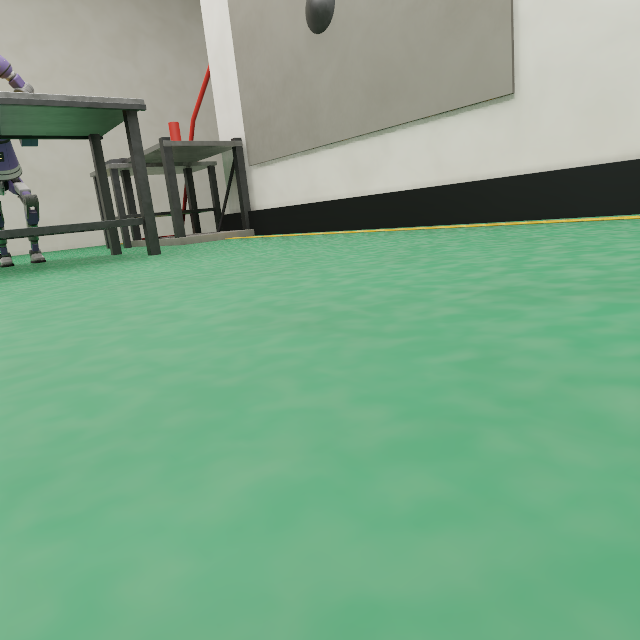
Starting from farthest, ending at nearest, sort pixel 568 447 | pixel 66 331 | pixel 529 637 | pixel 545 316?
pixel 66 331, pixel 545 316, pixel 568 447, pixel 529 637

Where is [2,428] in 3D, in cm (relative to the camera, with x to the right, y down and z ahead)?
(-25.5, 8.7, 39.5)

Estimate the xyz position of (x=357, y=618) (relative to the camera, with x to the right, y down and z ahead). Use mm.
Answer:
(13, 107, 176)

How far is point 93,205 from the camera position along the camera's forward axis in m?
7.322

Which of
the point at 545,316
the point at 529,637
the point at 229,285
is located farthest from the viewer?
the point at 229,285

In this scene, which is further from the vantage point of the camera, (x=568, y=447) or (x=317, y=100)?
(x=317, y=100)

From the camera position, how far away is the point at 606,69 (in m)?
2.033

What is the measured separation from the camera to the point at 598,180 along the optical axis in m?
2.100

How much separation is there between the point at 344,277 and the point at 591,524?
0.875 m

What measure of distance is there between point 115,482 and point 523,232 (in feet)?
5.627

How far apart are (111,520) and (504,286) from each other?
2.198 ft

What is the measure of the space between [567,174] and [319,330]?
6.698ft

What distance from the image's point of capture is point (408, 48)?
108.03 inches

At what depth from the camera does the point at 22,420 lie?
1.340 feet

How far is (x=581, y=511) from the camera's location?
0.723 ft

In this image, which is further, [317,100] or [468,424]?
[317,100]

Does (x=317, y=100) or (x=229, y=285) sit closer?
(x=229, y=285)

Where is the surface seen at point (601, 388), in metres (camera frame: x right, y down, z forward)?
(0.200, 0.049, 0.350)

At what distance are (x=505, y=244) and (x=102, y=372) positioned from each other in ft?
3.883

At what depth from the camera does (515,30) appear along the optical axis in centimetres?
228.7

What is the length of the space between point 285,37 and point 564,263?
332.3 centimetres

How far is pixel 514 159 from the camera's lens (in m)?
2.422

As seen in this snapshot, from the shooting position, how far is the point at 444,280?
0.887 metres
